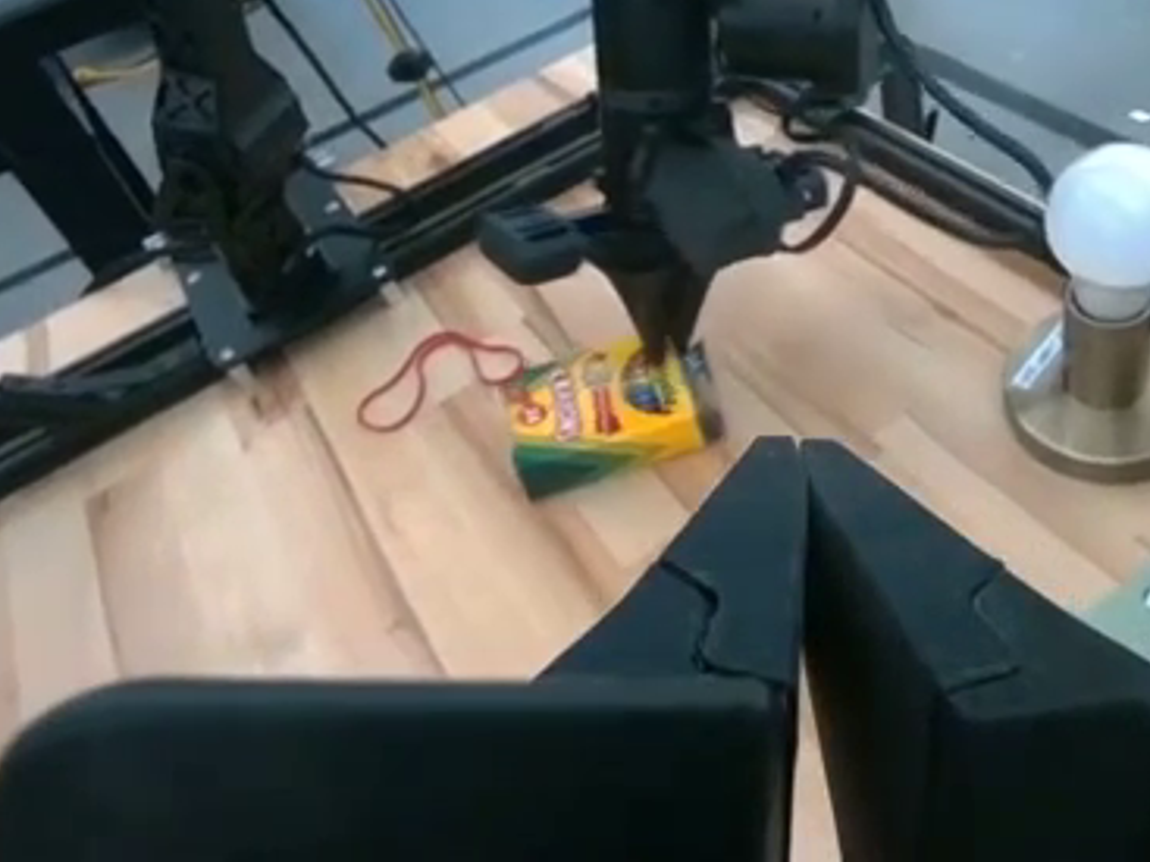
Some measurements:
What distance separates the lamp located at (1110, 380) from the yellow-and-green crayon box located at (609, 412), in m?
About 0.248 m, straight-line.
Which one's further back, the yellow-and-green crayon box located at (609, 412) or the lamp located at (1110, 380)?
The yellow-and-green crayon box is further.
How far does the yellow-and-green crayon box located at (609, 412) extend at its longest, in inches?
Roughly 4.2 in at its longest.
